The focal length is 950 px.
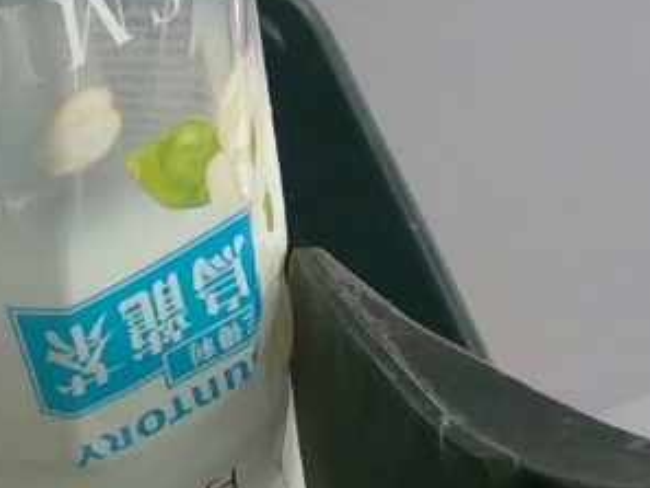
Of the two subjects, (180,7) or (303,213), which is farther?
(303,213)

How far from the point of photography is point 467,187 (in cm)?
61.3

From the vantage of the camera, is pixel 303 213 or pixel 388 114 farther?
pixel 388 114

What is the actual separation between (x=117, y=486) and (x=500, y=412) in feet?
0.192

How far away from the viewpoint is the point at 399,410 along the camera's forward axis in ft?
0.301

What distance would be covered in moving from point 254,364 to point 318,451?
1.4 cm

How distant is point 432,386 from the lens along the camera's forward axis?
0.093m

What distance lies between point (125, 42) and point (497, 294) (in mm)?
684

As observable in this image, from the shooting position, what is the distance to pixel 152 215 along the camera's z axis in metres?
0.110

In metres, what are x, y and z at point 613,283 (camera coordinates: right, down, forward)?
(0.214, 0.028, 0.794)

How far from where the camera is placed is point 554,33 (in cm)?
49.8

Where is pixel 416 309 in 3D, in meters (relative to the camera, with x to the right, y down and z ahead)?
(0.029, 0.021, 0.337)

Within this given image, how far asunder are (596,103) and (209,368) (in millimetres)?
481

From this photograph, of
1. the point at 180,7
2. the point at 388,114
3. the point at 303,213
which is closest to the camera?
the point at 180,7

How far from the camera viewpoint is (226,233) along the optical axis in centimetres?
11.7

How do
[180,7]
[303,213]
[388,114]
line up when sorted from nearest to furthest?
1. [180,7]
2. [303,213]
3. [388,114]

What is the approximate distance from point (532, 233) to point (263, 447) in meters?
0.570

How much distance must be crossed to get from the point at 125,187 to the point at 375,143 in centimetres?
24.8

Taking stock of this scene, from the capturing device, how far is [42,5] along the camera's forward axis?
0.094 metres

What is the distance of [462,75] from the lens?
0.510 m

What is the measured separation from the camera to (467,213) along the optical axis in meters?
0.644

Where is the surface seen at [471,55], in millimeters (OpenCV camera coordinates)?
(71, -95, 496)

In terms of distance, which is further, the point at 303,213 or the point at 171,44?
the point at 303,213
